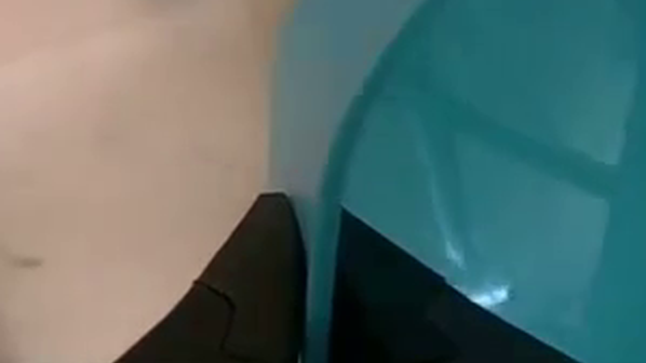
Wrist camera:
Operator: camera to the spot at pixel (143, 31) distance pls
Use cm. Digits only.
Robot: 17.2
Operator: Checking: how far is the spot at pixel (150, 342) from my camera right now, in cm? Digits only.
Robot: 6.3
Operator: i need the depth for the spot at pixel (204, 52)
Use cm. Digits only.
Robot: 17.4
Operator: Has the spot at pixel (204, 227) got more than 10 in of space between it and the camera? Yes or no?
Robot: No
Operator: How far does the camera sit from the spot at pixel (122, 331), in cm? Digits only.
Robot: 20.3
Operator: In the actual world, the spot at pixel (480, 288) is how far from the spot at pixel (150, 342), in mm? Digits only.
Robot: 137
